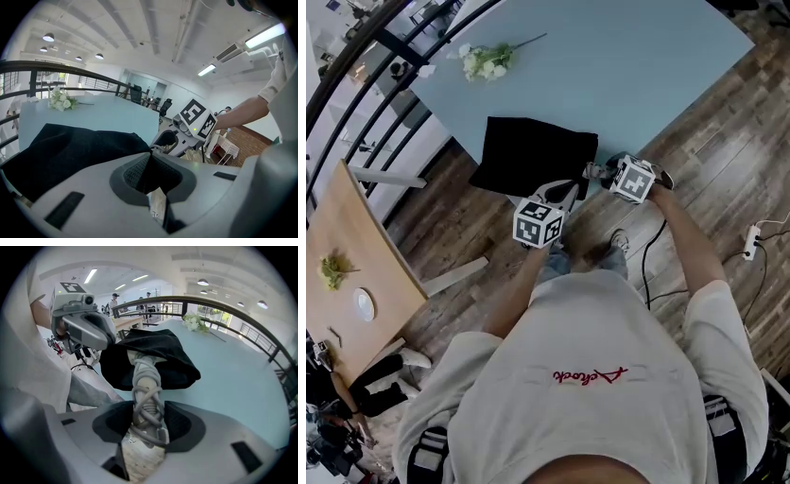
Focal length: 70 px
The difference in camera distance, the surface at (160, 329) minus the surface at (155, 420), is 361 mm.
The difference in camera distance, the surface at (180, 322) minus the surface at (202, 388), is 399 mm.
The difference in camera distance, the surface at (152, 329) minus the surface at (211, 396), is 324 mm.
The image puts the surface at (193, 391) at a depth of 148 mm.
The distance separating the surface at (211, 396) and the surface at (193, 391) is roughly 48 mm.
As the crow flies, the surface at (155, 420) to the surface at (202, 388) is 152 mm.
